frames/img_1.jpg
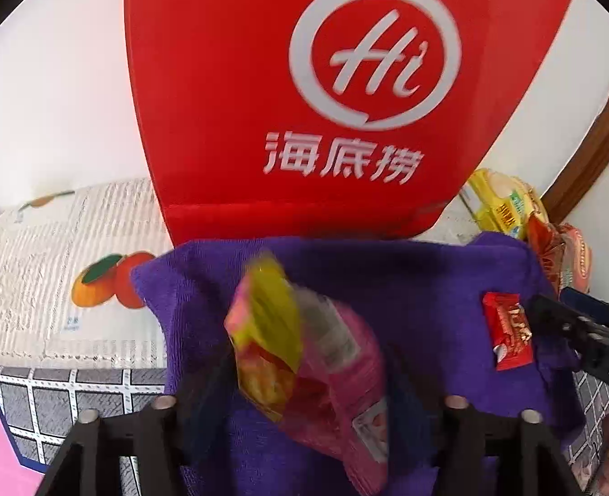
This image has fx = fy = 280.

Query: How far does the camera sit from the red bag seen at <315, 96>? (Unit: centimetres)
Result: 12.0 centimetres
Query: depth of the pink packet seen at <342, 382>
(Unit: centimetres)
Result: 8.5 centimetres
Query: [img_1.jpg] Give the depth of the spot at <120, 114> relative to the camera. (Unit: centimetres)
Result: 19.0 centimetres
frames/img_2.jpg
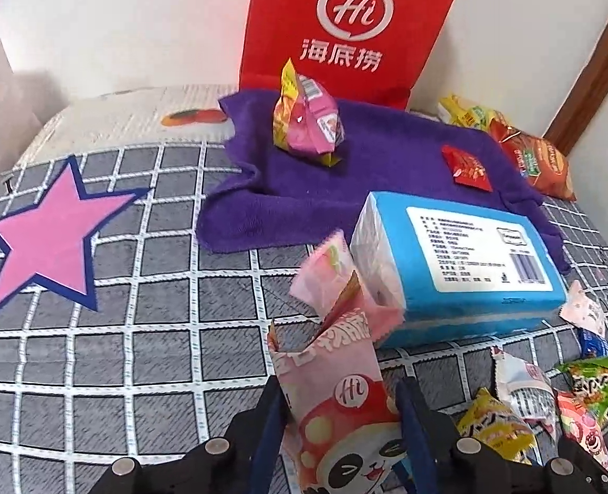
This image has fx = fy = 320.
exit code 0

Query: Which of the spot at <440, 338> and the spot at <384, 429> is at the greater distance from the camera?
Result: The spot at <440, 338>
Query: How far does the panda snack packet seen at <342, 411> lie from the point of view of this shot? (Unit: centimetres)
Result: 9.2 centimetres
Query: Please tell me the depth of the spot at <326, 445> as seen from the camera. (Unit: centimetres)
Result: 8.9 centimetres
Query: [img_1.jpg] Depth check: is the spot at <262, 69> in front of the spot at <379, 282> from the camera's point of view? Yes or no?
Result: Yes
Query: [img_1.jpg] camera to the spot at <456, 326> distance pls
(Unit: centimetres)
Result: 19.8 centimetres
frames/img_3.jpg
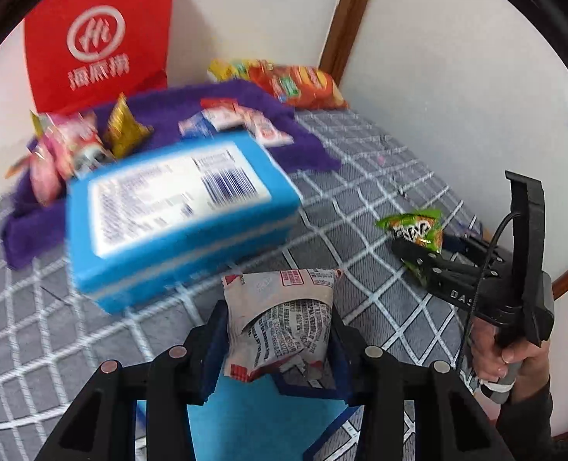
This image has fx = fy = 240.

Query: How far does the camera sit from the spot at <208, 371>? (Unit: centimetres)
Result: 6.8 centimetres
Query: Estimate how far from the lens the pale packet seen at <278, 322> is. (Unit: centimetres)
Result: 9.5 centimetres
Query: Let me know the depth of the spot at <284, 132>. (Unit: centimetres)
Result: 27.0 centimetres
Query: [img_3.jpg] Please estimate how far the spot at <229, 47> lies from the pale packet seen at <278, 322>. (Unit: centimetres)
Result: 56.1 centimetres
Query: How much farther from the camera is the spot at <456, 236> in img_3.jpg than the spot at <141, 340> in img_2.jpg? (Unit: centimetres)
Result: 3.9 centimetres
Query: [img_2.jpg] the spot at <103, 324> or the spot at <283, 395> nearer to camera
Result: The spot at <283, 395>
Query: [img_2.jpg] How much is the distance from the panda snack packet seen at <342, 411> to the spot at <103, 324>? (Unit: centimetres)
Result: 16.3 centimetres
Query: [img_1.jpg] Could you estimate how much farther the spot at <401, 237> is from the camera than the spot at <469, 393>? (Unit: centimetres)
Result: 6.9 centimetres
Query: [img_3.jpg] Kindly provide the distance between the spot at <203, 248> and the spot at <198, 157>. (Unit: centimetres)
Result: 6.8 centimetres
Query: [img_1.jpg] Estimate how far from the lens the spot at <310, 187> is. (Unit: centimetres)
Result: 17.2 centimetres
